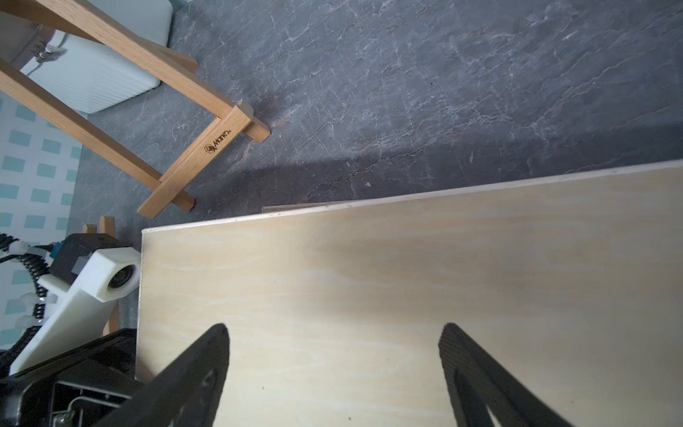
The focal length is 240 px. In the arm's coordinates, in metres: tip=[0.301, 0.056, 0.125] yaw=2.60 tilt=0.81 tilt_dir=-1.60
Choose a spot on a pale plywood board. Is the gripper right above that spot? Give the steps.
Pale plywood board: pixel (546, 263)
Going straight down, the gripper lands at: (380, 317)
Error right in the picture ≈ 0.085 m
Error up in the picture ≈ 0.031 m
Picture right, in the arm's axes = (cos(yaw), sin(yaw)) = (cos(2.60), sin(2.60)) = (-0.857, 0.516)
Picture up, in the arm's axes = (-sin(yaw), cos(yaw)) = (-0.516, -0.857)
Move = error right · picture right + error up · picture up = 0.085 · (-0.857, 0.516) + 0.031 · (-0.516, -0.857) = (-0.089, 0.017) m
Goal = tip + move = (0.301, 0.056) + (-0.089, 0.017) = (0.212, 0.073) m
Distance to move = √((-0.089)² + 0.017²) = 0.091 m
Lined up (within 0.02 m)? 0.091 ≥ 0.02, so no
